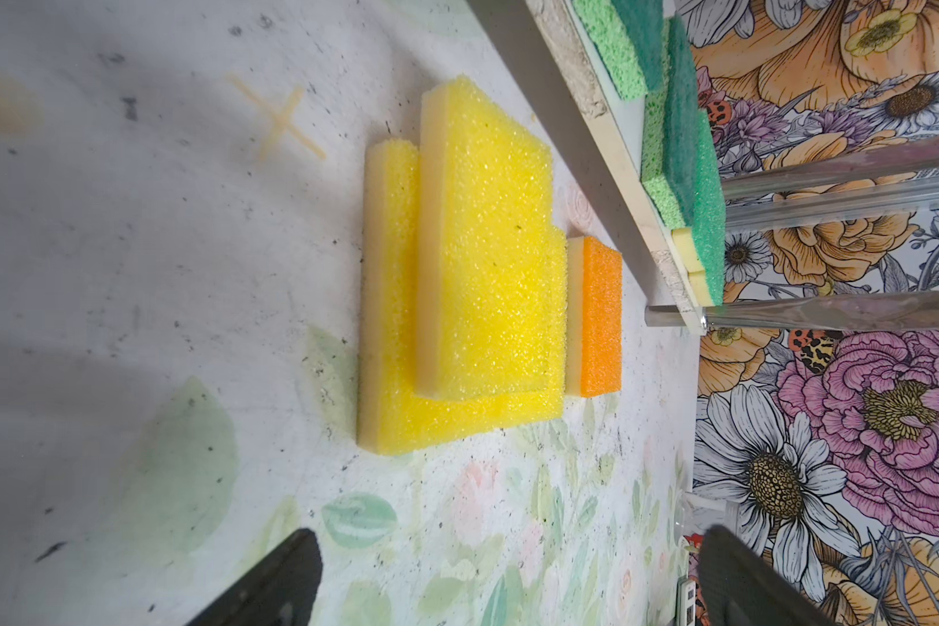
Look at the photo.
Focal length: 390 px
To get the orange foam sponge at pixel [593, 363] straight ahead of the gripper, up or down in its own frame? Down.
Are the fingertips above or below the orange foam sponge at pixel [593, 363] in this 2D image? Below.
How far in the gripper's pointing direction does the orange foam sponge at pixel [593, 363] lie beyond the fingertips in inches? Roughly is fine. 8 inches.
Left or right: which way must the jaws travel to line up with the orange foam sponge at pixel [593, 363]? Right.
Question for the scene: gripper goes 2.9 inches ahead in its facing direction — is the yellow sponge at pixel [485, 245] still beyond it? Yes.
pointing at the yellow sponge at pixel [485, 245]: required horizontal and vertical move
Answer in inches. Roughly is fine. Left: 0 inches and up: 2 inches.
